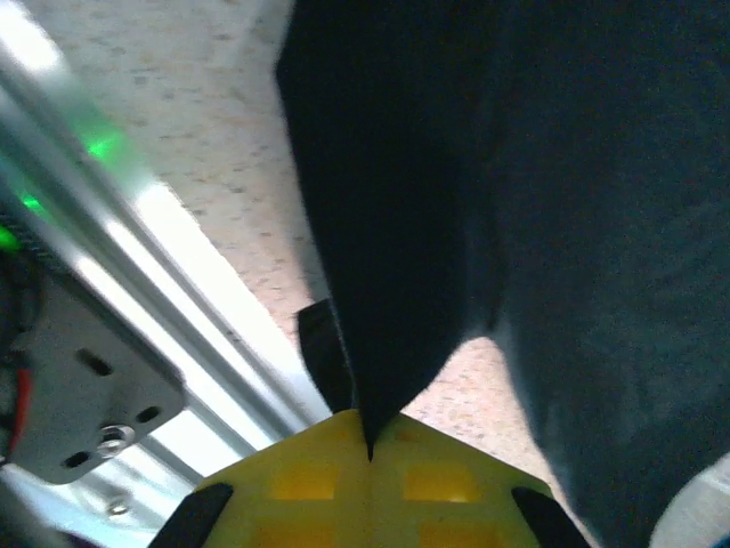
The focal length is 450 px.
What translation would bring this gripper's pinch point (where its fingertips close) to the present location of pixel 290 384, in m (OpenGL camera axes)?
(-0.039, -0.022, -0.131)

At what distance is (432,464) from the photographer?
0.230 ft

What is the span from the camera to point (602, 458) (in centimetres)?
33.5

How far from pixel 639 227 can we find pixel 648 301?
57mm

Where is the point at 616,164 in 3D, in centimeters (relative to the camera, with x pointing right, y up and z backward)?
(12.4, 5.3, -21.7)

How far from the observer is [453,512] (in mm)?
58

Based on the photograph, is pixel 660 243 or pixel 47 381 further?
pixel 660 243

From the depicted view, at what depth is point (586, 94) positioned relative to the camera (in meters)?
0.194

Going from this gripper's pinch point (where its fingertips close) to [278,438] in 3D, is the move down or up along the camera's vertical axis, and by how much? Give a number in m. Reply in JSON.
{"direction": "down", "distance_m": 0.054}

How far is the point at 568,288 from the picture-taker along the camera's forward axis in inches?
9.83

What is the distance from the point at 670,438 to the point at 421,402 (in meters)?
0.219

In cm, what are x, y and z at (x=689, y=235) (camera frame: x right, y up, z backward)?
(18.6, 2.2, -25.1)

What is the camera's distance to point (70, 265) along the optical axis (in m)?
0.163

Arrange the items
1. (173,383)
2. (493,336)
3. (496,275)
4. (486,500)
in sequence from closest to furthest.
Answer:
(486,500) → (173,383) → (496,275) → (493,336)

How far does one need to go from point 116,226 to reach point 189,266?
3.1cm

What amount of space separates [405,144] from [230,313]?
10.6 cm

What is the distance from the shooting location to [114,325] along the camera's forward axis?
17.7 cm

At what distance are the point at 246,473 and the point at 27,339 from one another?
141 mm

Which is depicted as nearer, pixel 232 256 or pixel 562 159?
pixel 232 256

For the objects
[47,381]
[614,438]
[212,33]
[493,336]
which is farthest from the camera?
[614,438]

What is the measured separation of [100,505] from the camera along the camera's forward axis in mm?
217

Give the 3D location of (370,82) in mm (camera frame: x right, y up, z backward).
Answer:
(2, 74, -172)

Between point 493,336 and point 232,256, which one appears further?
point 493,336

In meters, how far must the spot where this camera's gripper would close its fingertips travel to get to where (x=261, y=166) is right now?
0.116

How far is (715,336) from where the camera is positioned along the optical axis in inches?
11.52

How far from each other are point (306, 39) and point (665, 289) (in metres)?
0.250

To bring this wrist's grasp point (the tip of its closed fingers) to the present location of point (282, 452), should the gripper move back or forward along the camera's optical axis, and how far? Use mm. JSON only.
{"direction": "back", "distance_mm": 21}
